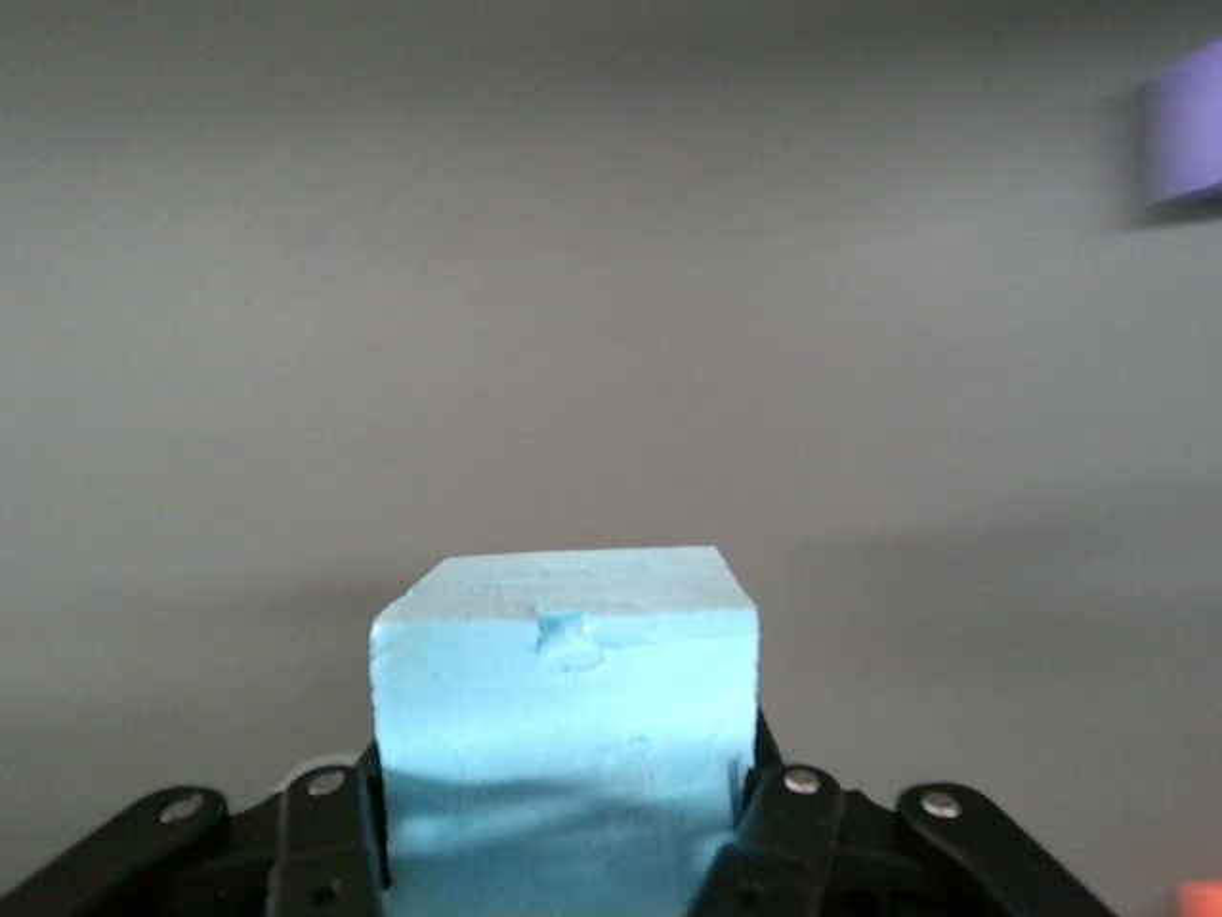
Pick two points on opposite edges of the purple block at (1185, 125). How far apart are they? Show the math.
Real size ≈ 6.1 cm
Edges: (1185, 60), (1185, 197)
Apparent size = 197 - 60 = 137 px
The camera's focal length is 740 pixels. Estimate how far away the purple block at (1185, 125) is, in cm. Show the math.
Depth = focal length * real size / apparent size = 740 * 6.1 / 137 = 32.9 cm
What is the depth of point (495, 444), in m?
0.383
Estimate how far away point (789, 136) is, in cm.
35.5
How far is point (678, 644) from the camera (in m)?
0.129
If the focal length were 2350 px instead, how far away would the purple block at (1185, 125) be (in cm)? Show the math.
Depth = focal length * real size / apparent size = 2350 * 6.1 / 137 = 104.6 cm
